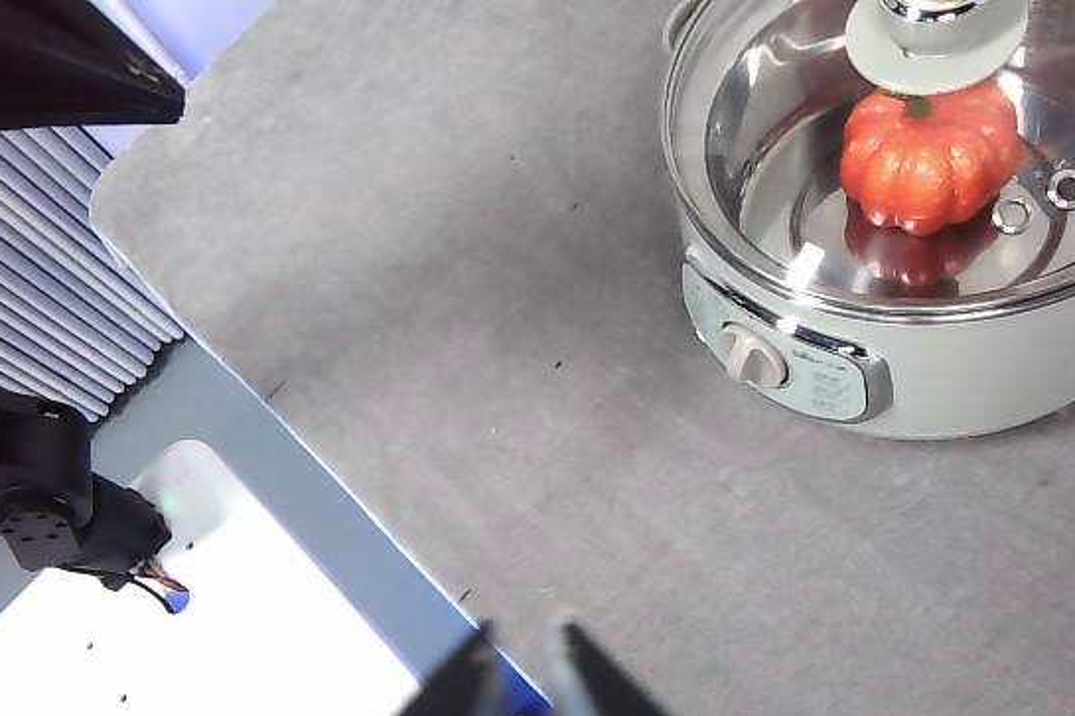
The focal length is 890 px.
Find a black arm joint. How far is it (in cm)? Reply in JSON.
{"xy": [18, 496], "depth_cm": 46.4}
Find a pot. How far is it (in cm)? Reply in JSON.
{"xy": [985, 385], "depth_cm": 39.9}
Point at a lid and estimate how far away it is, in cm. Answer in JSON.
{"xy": [748, 119], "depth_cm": 48.9}
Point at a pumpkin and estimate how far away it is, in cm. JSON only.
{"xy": [926, 160], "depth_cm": 42.2}
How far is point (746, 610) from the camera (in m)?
0.47
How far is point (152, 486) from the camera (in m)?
0.63
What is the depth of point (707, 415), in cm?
52.4
